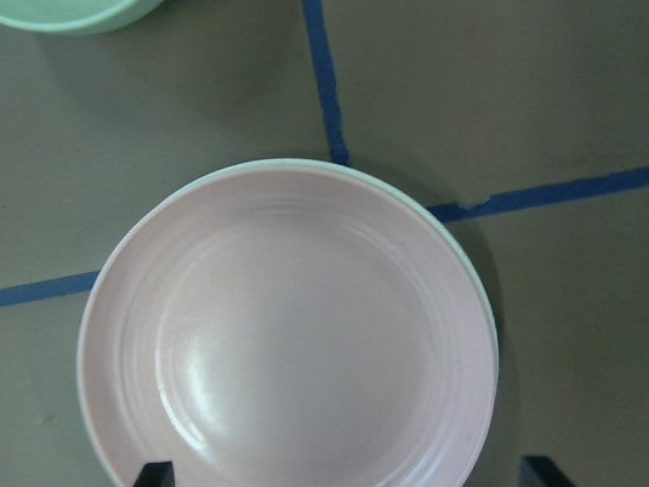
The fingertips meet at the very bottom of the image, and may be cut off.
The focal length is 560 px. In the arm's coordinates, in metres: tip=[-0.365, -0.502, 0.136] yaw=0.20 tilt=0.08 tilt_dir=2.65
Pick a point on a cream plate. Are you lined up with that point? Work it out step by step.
Cream plate: pixel (289, 332)
Where the gripper would land: (341, 362)
Gap right in the picture: about -0.027 m
Gap up in the picture: about 0.017 m
Picture right, in the arm's axes = (cos(yaw), sin(yaw)) = (cos(0.20), sin(0.20)) = (0.980, 0.199)
Picture up, in the arm's axes = (-sin(yaw), cos(yaw)) = (-0.199, 0.980)
Move = gap right * picture right + gap up * picture up = -0.027 * (0.980, 0.199) + 0.017 * (-0.199, 0.980) = (-0.030, 0.011) m
Goal = tip + move = (-0.365, -0.502) + (-0.030, 0.011) = (-0.395, -0.491) m
Distance to move = sqrt((-0.030)^2 + 0.011^2) = 0.032 m
Lined up (within 0.02 m)? 0.032 >= 0.02, so no
